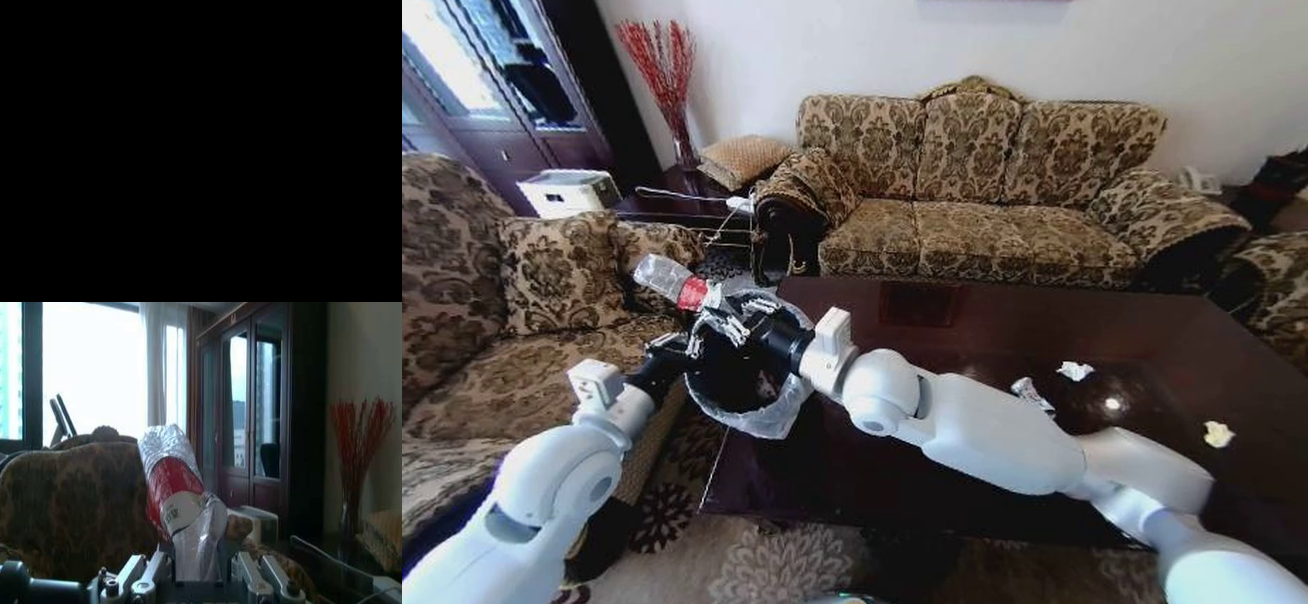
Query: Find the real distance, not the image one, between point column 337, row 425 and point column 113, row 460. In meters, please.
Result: 1.62 meters.
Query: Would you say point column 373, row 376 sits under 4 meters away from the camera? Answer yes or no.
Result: Yes.
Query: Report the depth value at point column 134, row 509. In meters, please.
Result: 1.33 meters.
